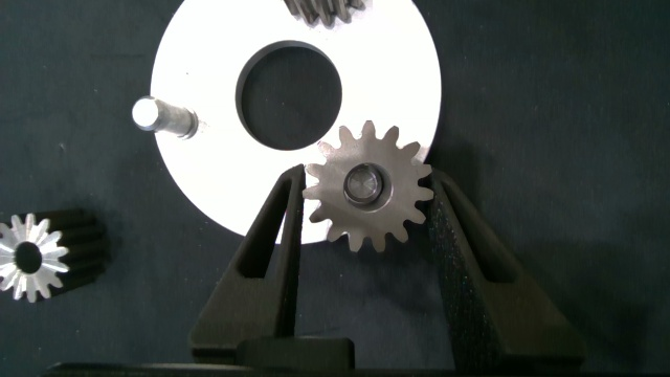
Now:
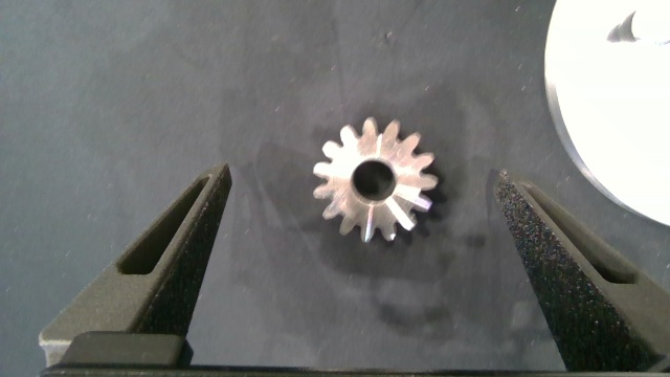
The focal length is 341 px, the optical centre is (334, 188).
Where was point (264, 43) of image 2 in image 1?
out of view
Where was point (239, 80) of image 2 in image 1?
out of view
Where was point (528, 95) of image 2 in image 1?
[162, 166]
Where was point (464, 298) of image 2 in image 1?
[164, 334]
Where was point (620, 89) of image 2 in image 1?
[205, 151]
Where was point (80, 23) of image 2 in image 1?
out of view
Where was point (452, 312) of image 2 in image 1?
[159, 347]
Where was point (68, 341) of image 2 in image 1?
on the gripper
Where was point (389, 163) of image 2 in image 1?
[33, 243]
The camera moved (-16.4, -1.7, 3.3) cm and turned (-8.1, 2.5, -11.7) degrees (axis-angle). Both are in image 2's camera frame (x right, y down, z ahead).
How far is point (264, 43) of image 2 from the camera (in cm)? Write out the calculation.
Match in image 1: out of view, so can't triangulate
Depth ≈ 13.8 cm
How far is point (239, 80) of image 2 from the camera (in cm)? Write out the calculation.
Match in image 1: out of view, so can't triangulate
Depth ≈ 14.1 cm
